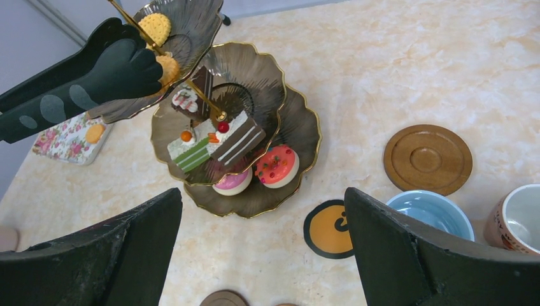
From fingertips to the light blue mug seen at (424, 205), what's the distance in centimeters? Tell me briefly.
The gap is 25.6 centimeters.
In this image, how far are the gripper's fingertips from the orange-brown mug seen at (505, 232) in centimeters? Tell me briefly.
Something like 26.5 centimeters.
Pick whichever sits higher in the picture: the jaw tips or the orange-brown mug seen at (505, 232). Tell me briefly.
The jaw tips are higher in the picture.
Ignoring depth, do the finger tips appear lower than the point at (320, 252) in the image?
No.
